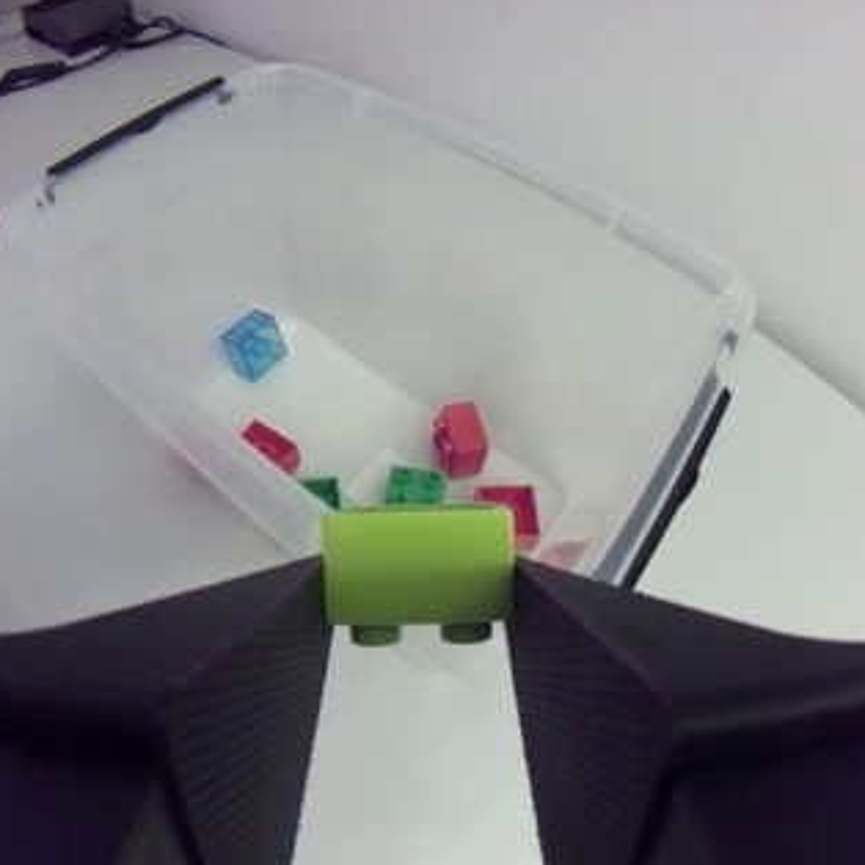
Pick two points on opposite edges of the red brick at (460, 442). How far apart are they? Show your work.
Actual span: about 4.4 cm
Edge pixels: (450, 402), (469, 477)
Apparent span = sqrt((469 - 450)^2 + (477 - 402)^2) = 77 px
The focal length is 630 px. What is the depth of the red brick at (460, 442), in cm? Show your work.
Distance = focal length * actual span / apparent span = 630 * 4.4 / 77 = 36.0 cm
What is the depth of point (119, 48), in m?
0.710
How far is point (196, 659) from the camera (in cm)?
4.9
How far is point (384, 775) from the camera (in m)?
0.268
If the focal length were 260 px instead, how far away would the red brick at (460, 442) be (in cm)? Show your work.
Distance = focal length * actual span / apparent span = 260 * 4.4 / 77 = 14.9 cm
